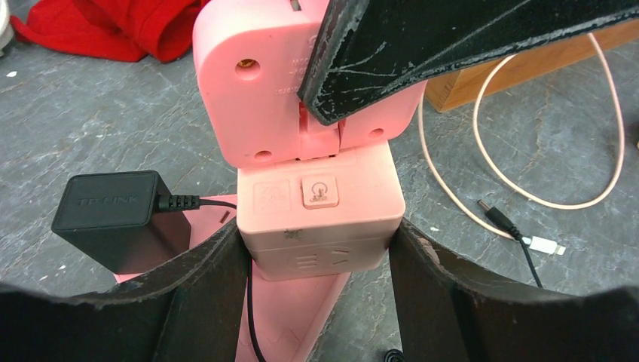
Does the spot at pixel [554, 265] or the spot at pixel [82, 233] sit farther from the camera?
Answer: spot at pixel [554, 265]
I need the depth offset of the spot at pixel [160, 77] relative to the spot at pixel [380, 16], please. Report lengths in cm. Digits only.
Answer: 21.6
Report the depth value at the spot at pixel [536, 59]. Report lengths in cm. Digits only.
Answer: 26.8
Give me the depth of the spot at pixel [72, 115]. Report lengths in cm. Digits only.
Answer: 25.7
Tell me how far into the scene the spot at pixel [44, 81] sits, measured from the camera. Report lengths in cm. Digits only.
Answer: 27.3
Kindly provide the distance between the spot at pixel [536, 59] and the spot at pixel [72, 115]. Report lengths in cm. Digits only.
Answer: 37.9
